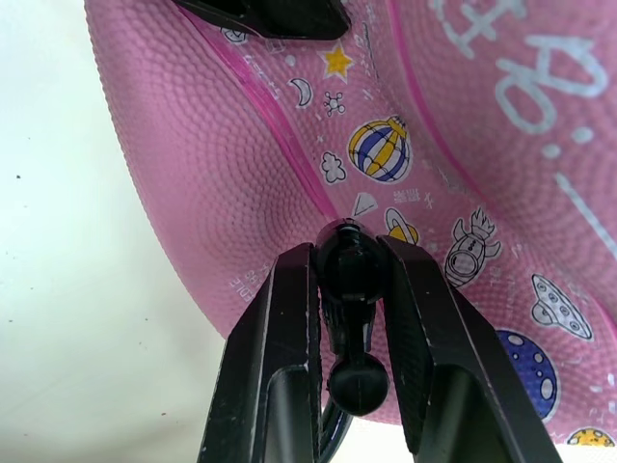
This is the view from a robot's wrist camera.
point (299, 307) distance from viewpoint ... 7 cm
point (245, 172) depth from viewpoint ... 11 cm
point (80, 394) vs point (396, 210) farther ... Point (80, 394)
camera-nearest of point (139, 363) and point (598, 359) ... Point (598, 359)
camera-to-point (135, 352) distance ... 15 cm
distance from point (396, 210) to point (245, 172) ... 5 cm
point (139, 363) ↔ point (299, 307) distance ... 11 cm
